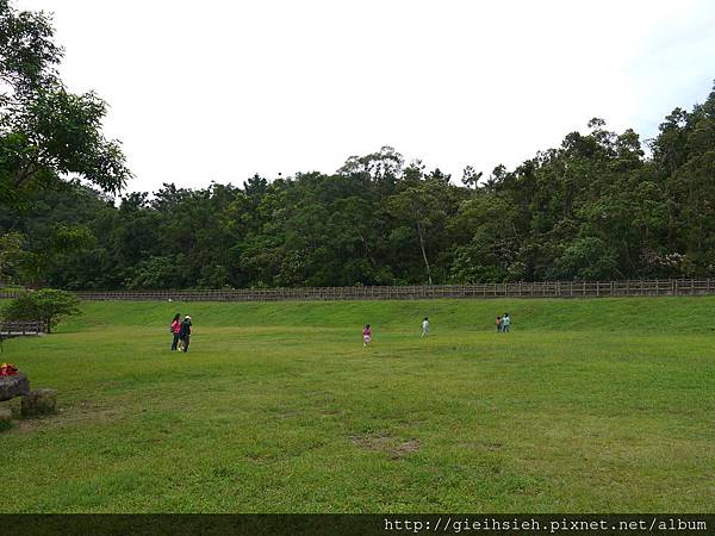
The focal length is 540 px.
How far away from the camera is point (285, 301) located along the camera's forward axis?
2312 inches

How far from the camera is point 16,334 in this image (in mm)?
41875

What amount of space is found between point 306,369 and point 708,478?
37.8 feet

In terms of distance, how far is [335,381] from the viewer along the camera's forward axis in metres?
14.1

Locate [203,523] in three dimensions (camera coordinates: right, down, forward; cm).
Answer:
(-160, 266, 566)

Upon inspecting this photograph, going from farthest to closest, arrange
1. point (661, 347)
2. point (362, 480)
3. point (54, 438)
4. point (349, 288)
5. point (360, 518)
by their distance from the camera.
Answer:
point (349, 288), point (661, 347), point (54, 438), point (362, 480), point (360, 518)

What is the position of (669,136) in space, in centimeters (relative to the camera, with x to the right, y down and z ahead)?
(3284, -1388, 5738)

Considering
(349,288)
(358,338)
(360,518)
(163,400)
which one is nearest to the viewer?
(360,518)

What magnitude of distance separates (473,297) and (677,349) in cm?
2942

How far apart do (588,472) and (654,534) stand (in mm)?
1563

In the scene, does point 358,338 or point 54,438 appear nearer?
point 54,438

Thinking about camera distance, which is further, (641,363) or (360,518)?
(641,363)

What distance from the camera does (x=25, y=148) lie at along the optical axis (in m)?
10.4

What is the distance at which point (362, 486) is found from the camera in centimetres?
650

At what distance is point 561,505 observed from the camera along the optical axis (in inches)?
229

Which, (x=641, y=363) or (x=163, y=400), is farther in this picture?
(x=641, y=363)

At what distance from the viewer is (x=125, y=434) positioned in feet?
30.1

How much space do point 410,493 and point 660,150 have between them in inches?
2560

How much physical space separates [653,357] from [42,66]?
19.7 metres

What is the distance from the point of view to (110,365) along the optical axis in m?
18.3

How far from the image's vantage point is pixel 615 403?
426 inches

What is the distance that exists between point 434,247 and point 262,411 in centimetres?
6591

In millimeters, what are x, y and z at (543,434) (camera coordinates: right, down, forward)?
(2933, 2614, 8562)
